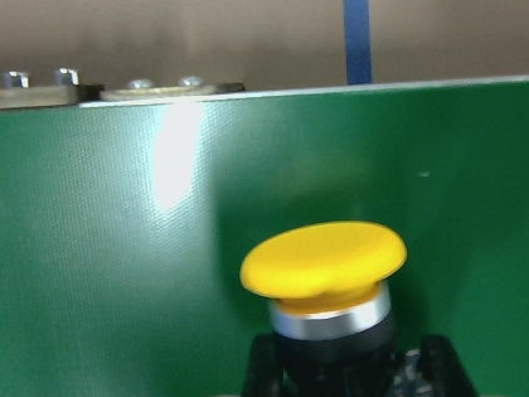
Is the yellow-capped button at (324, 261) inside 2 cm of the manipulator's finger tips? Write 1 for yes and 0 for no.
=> 0
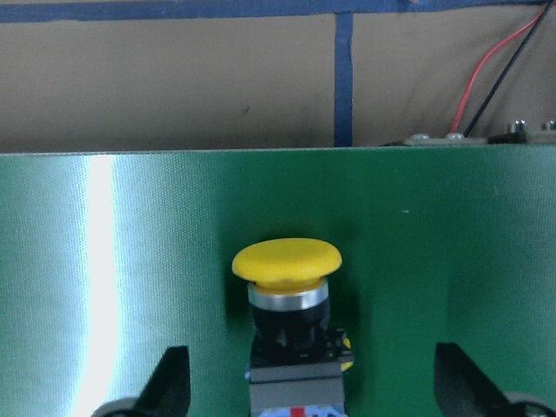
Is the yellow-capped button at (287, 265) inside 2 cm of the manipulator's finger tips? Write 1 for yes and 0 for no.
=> 0
